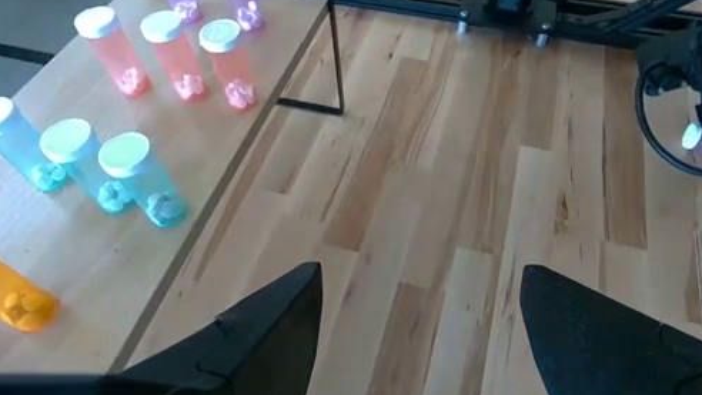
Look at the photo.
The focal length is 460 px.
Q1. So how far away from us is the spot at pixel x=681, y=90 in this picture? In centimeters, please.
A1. Approximately 52.8cm

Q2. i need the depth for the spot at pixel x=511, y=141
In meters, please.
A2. Approximately 0.504m

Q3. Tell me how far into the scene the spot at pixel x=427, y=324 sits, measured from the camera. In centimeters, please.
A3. Approximately 39.6cm

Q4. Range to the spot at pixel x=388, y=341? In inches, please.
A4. Approximately 15.4in

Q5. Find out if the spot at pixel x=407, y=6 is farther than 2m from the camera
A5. No

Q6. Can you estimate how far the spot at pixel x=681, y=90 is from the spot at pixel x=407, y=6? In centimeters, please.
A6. Approximately 36.9cm

